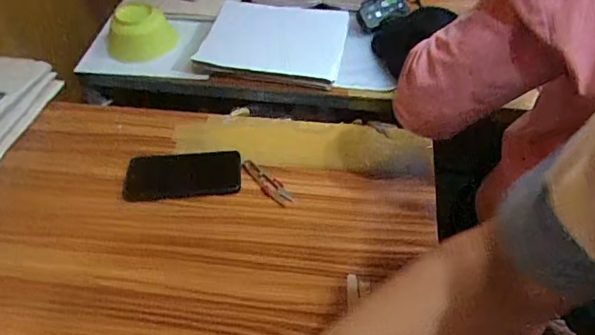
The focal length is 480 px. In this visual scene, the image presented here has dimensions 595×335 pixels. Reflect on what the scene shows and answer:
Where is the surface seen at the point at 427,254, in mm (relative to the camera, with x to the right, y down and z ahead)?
(108, 72, 400)

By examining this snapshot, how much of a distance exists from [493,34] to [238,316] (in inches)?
16.08

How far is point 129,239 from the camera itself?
0.642m

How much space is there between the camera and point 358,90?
82.5 cm

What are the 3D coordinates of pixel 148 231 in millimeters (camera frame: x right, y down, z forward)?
(-200, 86, 647)

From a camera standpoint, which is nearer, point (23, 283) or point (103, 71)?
point (23, 283)

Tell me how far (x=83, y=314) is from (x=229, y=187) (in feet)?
0.802

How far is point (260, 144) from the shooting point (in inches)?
28.82

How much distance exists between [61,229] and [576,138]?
61.3 cm

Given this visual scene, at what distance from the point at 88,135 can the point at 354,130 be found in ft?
1.373

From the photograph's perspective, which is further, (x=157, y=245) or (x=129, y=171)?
(x=129, y=171)

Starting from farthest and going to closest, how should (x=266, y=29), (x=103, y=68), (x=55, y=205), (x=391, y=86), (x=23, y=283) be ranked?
(x=266, y=29) > (x=103, y=68) > (x=391, y=86) > (x=55, y=205) > (x=23, y=283)

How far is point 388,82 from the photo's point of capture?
82.3 cm

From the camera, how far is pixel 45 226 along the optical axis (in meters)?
0.656

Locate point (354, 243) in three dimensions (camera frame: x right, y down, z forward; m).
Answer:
(0.074, 0.099, 0.632)

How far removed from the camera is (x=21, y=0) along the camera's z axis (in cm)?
100.8

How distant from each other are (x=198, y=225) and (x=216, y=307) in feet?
0.400

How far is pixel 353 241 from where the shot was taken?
634mm

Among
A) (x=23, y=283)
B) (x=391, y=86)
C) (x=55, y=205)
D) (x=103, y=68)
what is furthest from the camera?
(x=103, y=68)

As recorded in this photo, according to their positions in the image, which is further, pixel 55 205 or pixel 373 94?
pixel 373 94

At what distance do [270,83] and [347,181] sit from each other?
0.800 feet

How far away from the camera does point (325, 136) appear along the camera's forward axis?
749mm

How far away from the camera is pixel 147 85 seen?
87.7cm
